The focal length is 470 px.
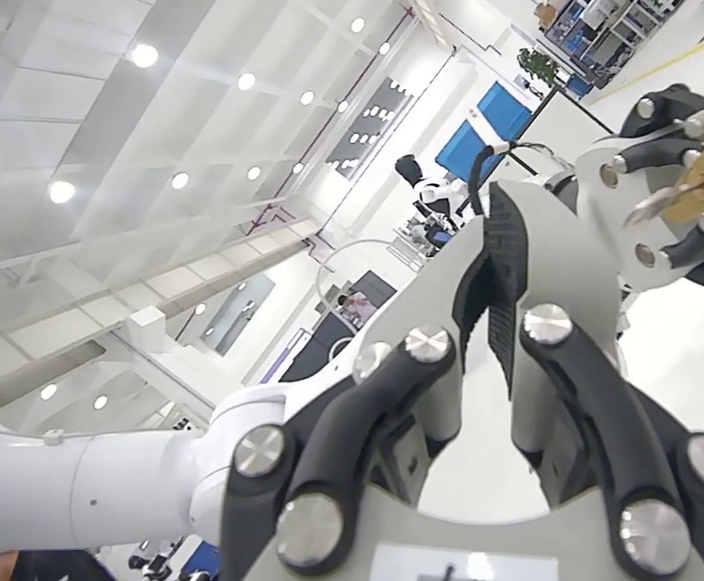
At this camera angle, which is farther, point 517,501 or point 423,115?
point 423,115

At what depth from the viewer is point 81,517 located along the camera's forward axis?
0.513 metres

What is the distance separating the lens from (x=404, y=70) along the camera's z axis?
6.624 m

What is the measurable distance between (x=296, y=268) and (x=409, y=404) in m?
7.449

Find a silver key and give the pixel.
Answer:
(655, 203)

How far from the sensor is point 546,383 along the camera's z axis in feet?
0.308

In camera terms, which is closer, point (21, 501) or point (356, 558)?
point (356, 558)

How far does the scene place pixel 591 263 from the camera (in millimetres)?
105

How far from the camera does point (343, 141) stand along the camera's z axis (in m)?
7.070

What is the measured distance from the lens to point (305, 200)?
763.6 centimetres

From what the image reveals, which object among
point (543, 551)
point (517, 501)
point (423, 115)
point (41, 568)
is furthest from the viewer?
point (423, 115)

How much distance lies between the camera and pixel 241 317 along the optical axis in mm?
7546

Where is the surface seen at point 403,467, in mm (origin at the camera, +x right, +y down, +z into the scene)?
(11, 35, 100)

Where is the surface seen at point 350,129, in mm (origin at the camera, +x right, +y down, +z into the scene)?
(-10, -2440, 6973)

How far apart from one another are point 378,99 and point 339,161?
1.129 metres

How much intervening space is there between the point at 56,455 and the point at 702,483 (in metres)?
0.585

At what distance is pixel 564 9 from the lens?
16.122ft
